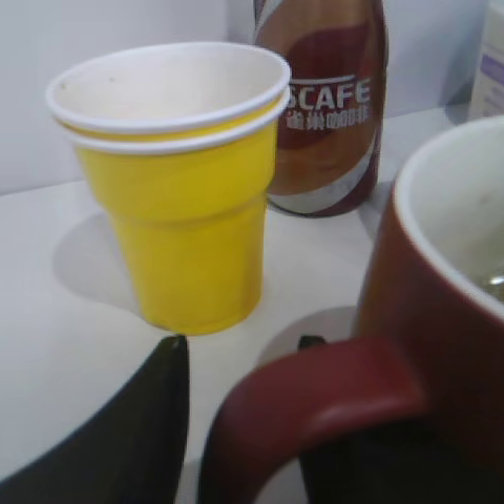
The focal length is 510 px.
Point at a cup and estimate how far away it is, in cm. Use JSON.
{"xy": [170, 125], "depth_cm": 12.4}
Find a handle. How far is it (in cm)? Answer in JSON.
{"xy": [289, 420], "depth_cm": 7.5}
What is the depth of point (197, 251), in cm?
15.5
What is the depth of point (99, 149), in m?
0.131
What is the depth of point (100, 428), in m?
0.079
